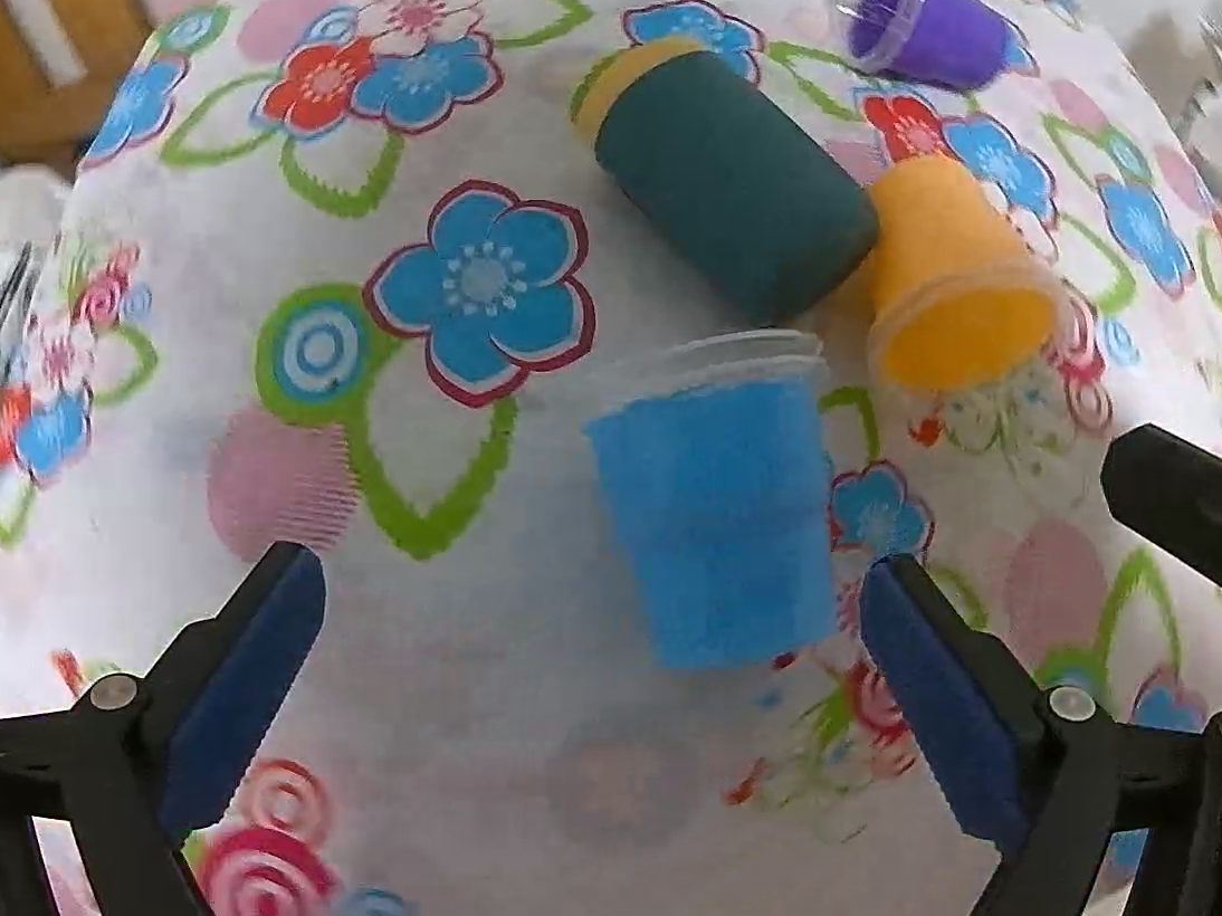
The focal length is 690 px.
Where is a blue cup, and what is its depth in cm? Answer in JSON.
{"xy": [707, 447], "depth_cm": 16.2}
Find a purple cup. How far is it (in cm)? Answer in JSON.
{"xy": [918, 24], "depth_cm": 28.2}
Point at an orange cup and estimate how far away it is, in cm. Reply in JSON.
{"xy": [962, 301], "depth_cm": 20.1}
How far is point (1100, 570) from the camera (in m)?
0.213
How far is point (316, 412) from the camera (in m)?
0.229
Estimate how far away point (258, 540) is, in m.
0.207
